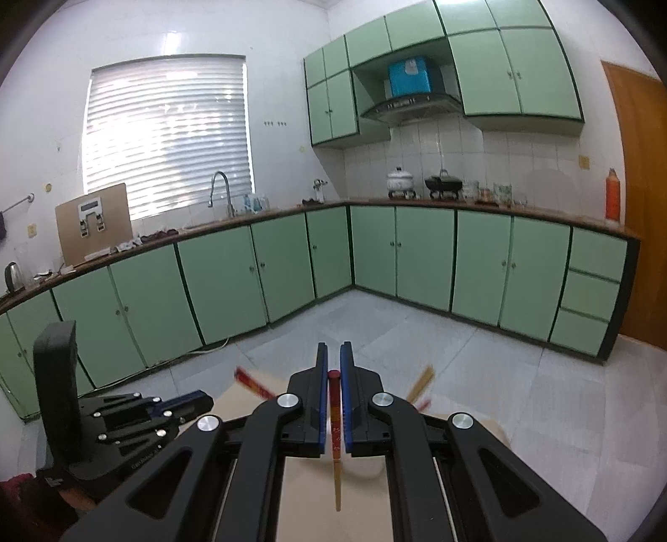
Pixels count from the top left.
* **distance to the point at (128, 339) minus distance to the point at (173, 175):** -0.48 m
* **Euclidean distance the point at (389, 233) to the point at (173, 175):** 1.73 m
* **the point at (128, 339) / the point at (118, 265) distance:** 0.45 m
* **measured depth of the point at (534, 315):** 1.17 m
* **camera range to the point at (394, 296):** 2.10 m
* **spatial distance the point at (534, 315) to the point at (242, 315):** 1.85 m
